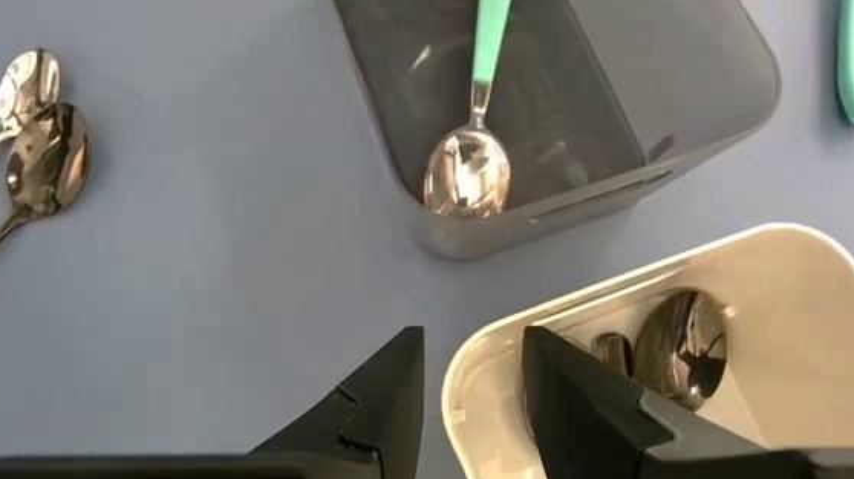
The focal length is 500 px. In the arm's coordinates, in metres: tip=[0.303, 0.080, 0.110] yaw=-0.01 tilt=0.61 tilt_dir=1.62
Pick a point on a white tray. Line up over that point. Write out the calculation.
White tray: at (808, 316)
Spot straight below the gripper: (473, 380)
Offset right in the image ≈ 0.118 m
Offset up in the image ≈ 0.020 m
Image right, in the arm's axes = (cos(yaw), sin(yaw)) = (cos(-0.01), sin(-0.01)) = (1.000, -0.010)
Image up, in the arm's axes = (-sin(yaw), cos(yaw)) = (0.010, 1.000)
Move = offset right * image right + offset up * image up = 0.118 * (1.000, -0.010) + 0.020 * (0.010, 1.000) = (0.118, 0.019) m
Target = tip + move = (0.303, 0.080) + (0.118, 0.019) = (0.421, 0.099) m
Distance to move = sqrt(0.118^2 + 0.019^2) = 0.120 m
Lined up already (within 0.02 m)? 0.120 >= 0.02, so no
